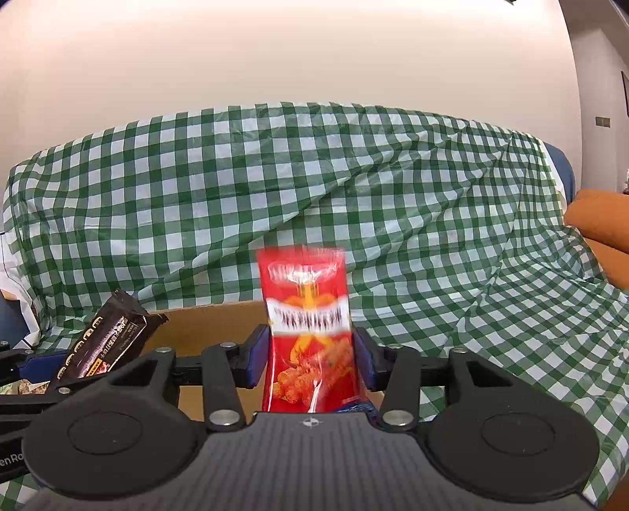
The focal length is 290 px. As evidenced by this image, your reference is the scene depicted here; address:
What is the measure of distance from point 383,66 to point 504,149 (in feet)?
1.54

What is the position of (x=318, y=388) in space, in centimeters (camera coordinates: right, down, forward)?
(0.3, 5.6, 12.3)

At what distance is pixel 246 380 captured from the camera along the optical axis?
93mm

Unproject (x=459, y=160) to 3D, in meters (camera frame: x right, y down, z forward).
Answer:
(0.404, -0.282, 0.695)

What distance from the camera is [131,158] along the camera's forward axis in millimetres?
518

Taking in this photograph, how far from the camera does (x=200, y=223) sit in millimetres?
563

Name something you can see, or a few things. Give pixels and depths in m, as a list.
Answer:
- dark packet (103,341): 0.157 m
- red snack packet (309,326): 0.135 m

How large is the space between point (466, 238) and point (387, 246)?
0.25 m

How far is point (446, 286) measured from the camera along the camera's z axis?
643 mm

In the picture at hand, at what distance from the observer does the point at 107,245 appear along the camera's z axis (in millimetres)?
486

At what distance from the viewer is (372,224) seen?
0.64m

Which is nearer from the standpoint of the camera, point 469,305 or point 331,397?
point 331,397

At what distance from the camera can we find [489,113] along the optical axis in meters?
0.85

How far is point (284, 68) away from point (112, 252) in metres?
0.62

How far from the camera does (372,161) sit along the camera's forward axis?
62.3 centimetres

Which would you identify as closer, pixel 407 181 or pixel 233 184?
pixel 233 184

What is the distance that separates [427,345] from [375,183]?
36.7cm

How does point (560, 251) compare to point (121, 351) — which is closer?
point (121, 351)
